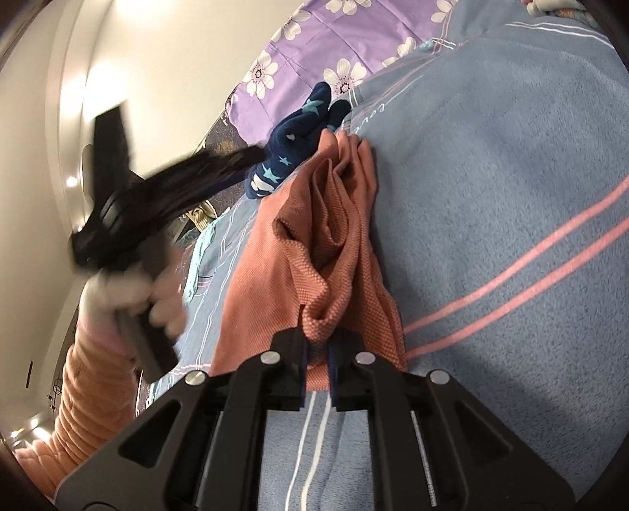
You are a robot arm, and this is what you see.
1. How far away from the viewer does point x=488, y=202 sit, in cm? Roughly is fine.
approximately 10 cm
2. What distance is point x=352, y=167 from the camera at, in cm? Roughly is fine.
approximately 21 cm
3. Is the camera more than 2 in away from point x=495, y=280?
yes
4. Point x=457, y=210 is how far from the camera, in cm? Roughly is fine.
approximately 11 cm
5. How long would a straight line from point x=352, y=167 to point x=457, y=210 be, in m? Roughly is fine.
approximately 0.12 m
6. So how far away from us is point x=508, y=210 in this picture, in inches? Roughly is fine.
approximately 3 in
